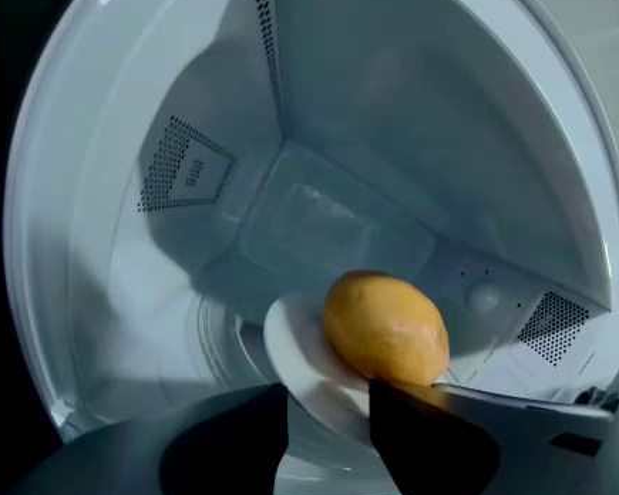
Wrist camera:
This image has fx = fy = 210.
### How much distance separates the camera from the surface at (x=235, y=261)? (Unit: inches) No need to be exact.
11 inches

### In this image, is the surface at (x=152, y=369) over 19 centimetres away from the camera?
No

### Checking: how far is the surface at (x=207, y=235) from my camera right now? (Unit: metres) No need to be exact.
0.21 metres

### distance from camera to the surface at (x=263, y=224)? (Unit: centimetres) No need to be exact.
30 centimetres

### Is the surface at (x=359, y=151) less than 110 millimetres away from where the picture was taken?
No

